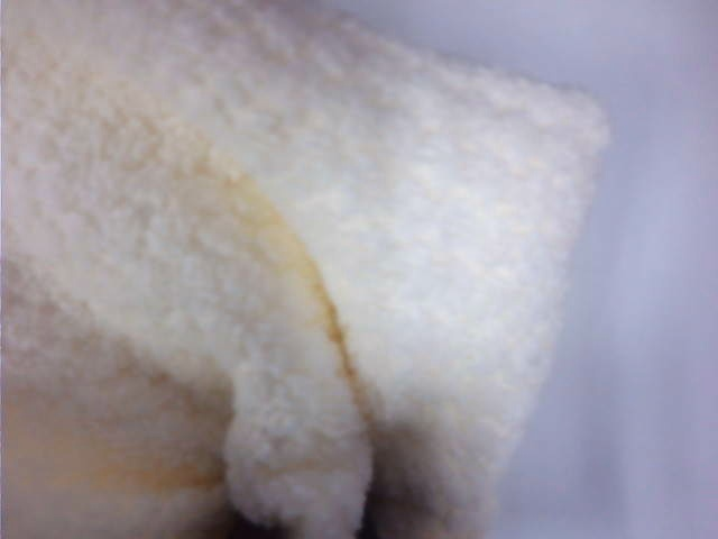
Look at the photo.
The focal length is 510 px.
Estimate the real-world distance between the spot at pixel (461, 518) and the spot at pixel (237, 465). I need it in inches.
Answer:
Estimated: 1.6 inches.
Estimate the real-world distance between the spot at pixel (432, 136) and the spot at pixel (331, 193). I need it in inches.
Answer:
Estimated: 0.8 inches.
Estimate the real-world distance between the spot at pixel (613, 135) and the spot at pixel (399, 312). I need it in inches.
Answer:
Estimated: 2.3 inches.
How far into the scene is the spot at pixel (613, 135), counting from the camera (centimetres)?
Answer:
It's 10.5 centimetres away.
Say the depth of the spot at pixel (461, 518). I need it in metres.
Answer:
About 0.092 metres.
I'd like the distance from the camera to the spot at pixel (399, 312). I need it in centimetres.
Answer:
9.0 centimetres from the camera.
